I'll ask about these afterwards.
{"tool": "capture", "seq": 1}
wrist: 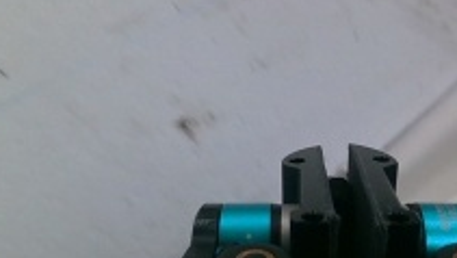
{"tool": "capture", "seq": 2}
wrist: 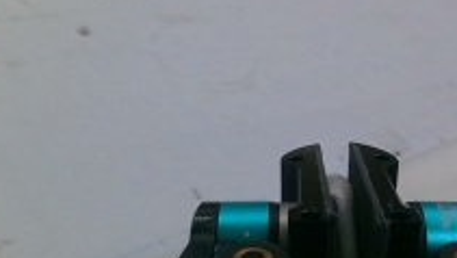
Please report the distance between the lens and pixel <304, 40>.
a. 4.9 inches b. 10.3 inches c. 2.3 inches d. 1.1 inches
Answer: b
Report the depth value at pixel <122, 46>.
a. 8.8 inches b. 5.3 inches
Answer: a
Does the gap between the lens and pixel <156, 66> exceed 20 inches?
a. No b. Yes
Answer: a
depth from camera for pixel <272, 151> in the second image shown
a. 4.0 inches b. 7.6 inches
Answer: b
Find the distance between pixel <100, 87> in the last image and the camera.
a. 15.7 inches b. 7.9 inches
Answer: b
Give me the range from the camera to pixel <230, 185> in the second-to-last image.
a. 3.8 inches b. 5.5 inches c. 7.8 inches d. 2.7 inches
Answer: b
